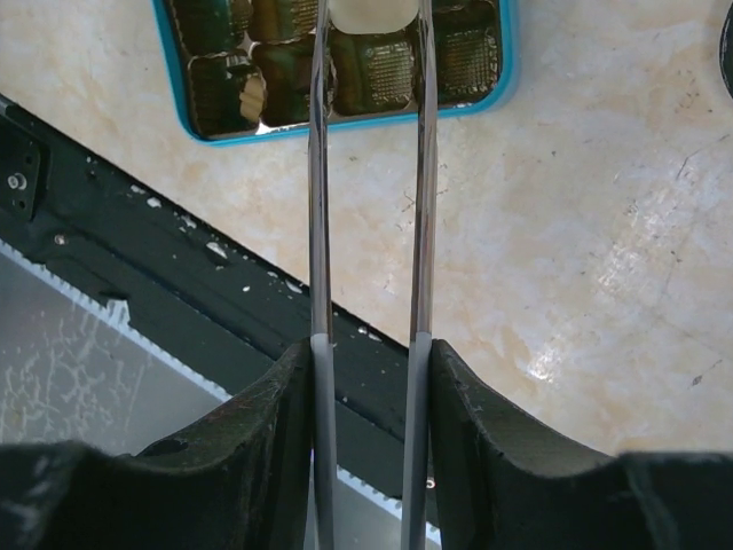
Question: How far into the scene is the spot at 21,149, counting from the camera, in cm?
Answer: 39.6 centimetres

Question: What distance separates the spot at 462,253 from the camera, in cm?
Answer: 30.9 centimetres

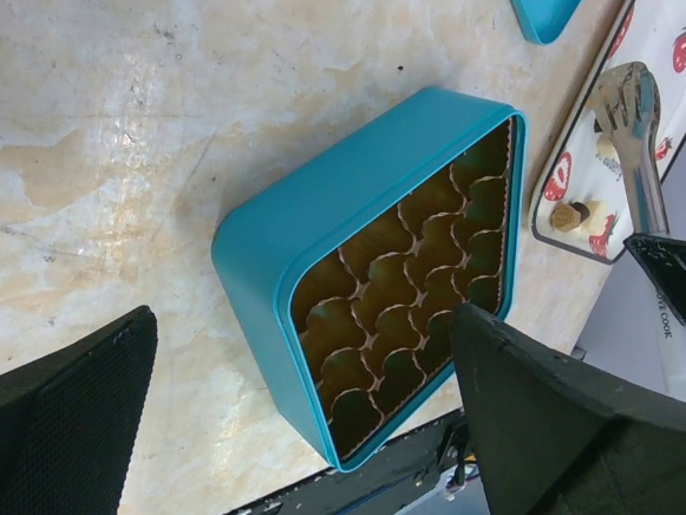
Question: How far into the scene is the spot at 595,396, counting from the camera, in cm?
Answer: 8.4 centimetres

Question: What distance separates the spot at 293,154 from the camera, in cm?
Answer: 26.3 centimetres

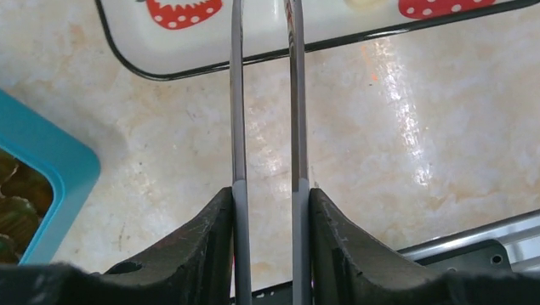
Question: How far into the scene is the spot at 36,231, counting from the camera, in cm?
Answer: 29.8 centimetres

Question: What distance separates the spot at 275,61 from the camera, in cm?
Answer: 30.0 centimetres

